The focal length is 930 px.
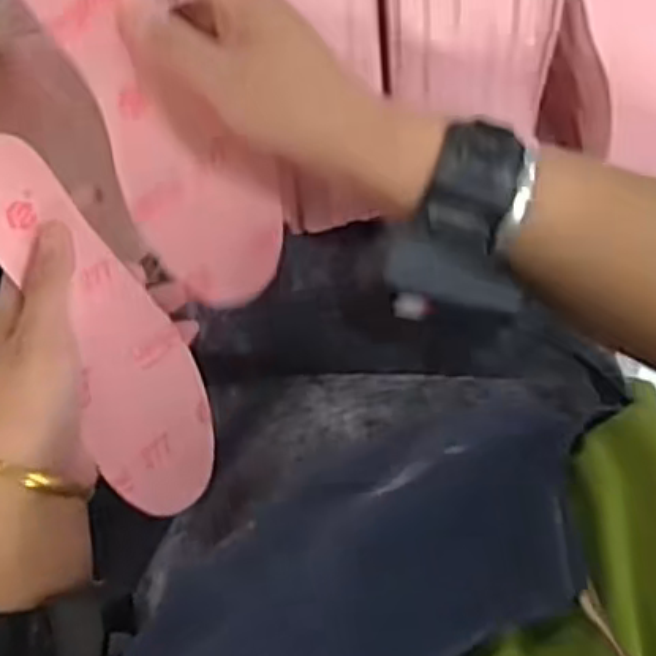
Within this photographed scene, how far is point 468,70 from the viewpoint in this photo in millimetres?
540

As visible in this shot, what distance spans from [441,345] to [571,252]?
128mm

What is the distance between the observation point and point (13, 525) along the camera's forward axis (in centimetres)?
40.7

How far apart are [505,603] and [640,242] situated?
21.5cm

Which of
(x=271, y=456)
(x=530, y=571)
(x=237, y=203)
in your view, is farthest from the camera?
(x=271, y=456)

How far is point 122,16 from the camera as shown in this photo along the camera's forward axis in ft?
1.441

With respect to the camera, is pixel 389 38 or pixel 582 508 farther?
pixel 389 38

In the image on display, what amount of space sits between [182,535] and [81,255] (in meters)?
0.173

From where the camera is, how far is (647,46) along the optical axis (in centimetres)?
52.8

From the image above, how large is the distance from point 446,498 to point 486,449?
3.5 centimetres

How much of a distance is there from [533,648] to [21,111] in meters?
0.474

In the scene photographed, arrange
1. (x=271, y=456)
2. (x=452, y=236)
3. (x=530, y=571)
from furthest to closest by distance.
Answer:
(x=271, y=456), (x=452, y=236), (x=530, y=571)

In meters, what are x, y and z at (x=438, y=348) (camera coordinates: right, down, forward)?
(0.064, 0.012, 0.547)

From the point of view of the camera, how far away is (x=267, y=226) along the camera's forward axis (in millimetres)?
469

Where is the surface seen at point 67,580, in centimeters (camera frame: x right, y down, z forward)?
(-12.1, 11.8, 42.5)

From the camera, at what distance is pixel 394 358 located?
55.4cm

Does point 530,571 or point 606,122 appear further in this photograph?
point 606,122

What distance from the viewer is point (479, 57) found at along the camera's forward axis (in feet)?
1.762

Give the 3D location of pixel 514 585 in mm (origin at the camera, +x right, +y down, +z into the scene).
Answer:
(52, 73, 267)

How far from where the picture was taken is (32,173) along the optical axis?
1.521 ft

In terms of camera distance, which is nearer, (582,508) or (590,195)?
(582,508)

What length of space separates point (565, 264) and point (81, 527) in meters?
0.258

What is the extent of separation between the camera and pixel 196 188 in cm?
46.2
